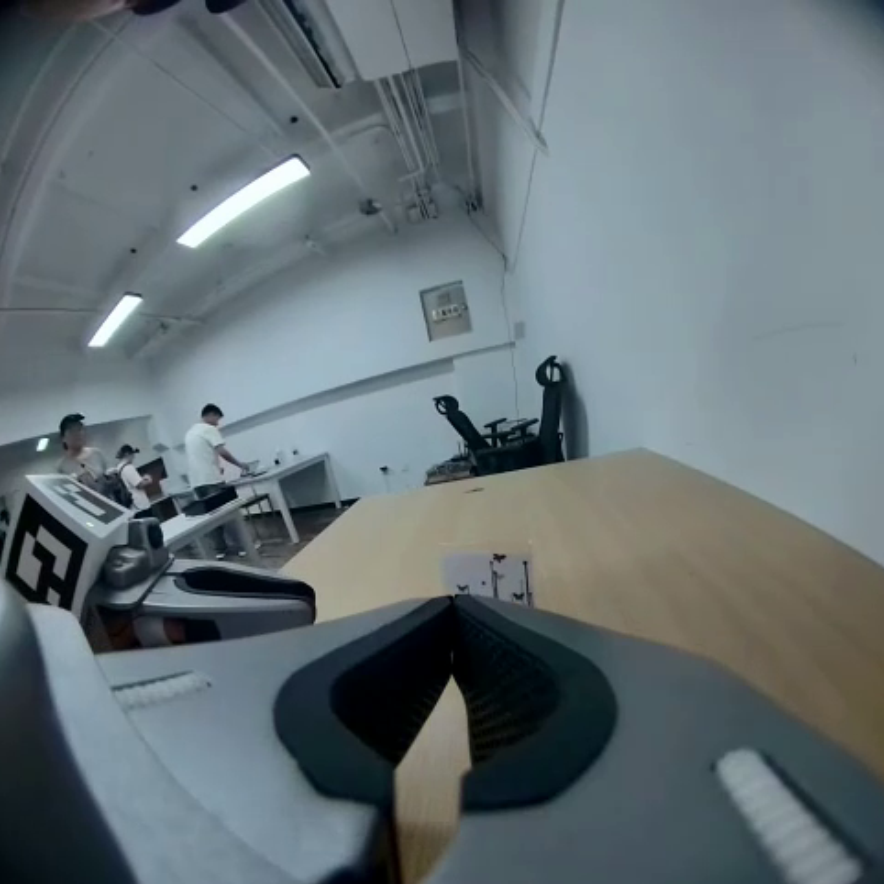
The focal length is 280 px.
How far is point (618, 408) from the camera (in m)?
0.956
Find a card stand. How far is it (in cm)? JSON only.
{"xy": [492, 578], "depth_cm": 24.5}
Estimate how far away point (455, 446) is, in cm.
308.0
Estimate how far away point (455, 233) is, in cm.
236.0
